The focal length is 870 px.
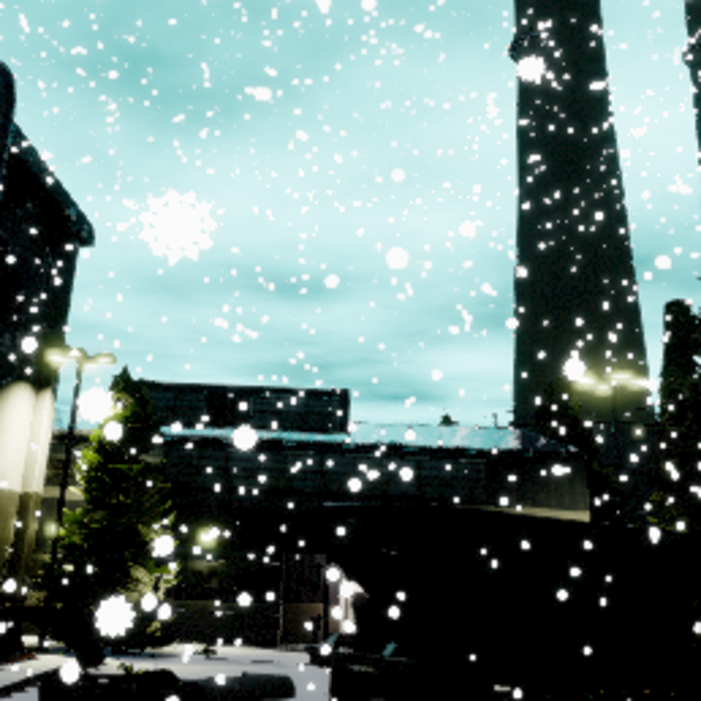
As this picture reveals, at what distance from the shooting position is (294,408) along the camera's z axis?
39.8 metres

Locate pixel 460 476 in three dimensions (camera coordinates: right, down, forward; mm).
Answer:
(4322, 4775, 36324)

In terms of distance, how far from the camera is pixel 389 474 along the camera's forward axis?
3631 cm

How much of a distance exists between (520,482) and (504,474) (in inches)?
27.5

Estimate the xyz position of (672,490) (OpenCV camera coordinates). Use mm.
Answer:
(13251, 5454, 37943)

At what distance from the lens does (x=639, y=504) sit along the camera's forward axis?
6404 centimetres

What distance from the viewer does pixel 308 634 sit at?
36787 mm

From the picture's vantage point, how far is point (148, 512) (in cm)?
3090

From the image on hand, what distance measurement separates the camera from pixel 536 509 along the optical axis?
36.0 metres

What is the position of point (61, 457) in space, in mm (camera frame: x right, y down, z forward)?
(-12003, 4157, 36237)

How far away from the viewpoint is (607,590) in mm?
22431

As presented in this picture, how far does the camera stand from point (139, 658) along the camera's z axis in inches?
1162

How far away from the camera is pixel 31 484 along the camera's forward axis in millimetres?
32357
